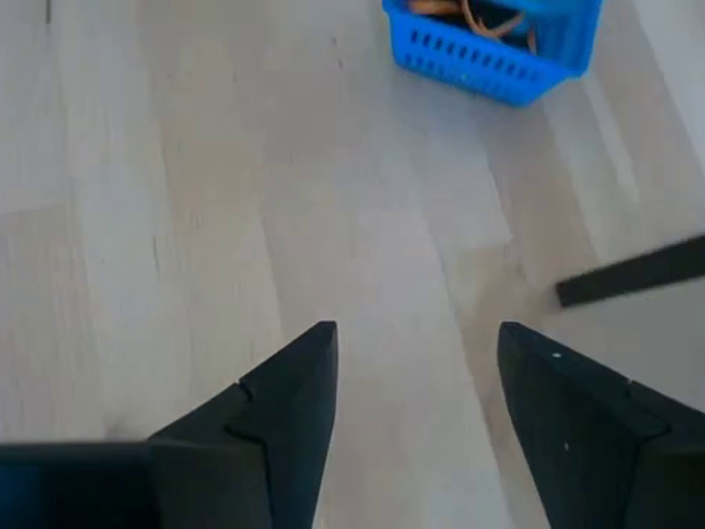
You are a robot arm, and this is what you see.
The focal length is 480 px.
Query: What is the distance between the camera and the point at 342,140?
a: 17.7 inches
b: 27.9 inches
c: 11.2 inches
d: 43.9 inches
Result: c
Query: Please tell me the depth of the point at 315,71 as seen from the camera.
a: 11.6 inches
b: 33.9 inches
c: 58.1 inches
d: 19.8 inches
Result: a
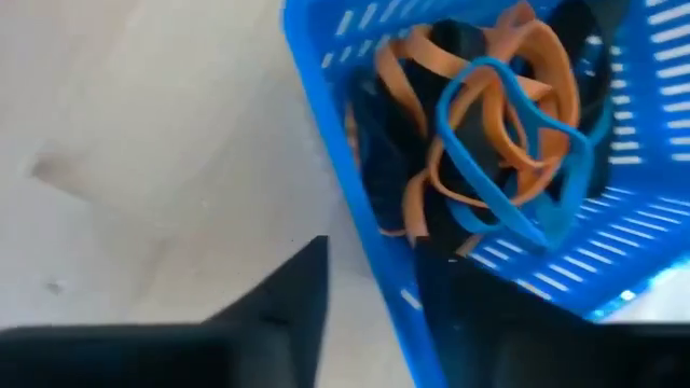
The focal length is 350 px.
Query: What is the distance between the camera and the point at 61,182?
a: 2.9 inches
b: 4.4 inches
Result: b
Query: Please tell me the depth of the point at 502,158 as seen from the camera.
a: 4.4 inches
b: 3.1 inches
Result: a
